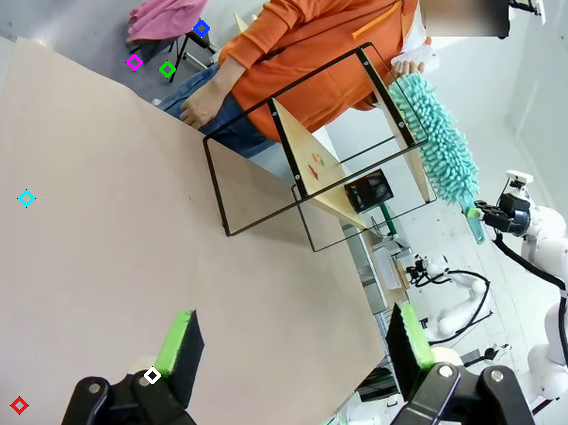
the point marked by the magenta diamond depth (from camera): 2.0 meters.
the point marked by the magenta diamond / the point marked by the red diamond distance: 2.4 meters.
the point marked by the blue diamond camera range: 2.1 meters.
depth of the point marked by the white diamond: 0.1 meters.
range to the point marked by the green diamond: 2.4 meters.
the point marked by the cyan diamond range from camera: 0.3 meters.
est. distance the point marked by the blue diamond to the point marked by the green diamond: 0.5 meters.
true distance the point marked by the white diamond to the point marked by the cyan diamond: 0.3 meters.
